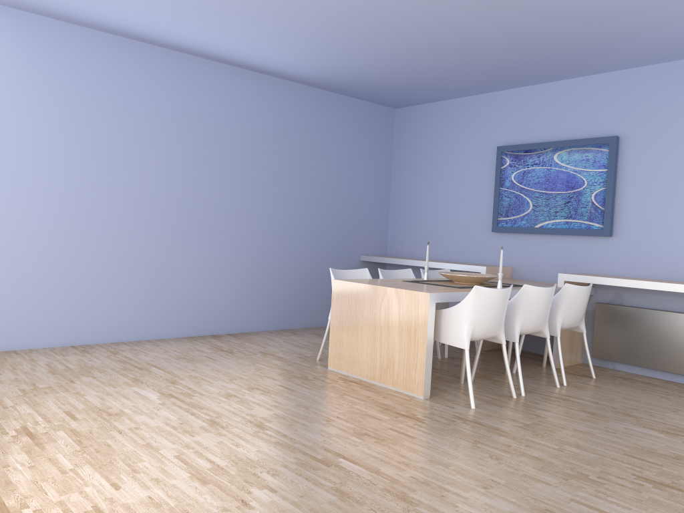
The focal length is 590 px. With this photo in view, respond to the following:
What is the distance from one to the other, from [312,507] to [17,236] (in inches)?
144

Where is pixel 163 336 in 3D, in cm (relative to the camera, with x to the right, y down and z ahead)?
(-169, 76, 561)

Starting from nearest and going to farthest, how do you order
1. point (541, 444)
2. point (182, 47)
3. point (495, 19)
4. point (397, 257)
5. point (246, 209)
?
point (541, 444), point (495, 19), point (182, 47), point (246, 209), point (397, 257)

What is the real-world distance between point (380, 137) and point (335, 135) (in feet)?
2.39

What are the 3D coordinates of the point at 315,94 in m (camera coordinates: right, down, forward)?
(-0.29, -1.81, 6.61)

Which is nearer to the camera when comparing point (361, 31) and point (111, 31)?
point (361, 31)

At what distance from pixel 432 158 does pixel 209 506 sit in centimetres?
540

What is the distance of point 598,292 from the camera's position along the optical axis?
17.9 feet

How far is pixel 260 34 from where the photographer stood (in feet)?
16.1

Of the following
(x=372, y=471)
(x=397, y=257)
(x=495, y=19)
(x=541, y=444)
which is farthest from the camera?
(x=397, y=257)

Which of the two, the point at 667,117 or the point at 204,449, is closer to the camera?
the point at 204,449

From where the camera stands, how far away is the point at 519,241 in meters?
6.09

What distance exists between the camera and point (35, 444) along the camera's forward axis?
281 cm

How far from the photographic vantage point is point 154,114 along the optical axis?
541 cm

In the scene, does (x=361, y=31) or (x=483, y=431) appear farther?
(x=361, y=31)

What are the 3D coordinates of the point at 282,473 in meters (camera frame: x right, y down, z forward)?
(-0.26, 0.96, 2.63)

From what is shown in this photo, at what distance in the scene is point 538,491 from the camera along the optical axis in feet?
8.50

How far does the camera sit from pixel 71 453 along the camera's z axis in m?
2.72

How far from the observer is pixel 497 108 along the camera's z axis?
6325mm

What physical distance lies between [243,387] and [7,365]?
69.4 inches

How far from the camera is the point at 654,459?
3.07 m

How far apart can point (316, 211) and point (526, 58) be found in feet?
9.01

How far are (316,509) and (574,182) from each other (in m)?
4.34
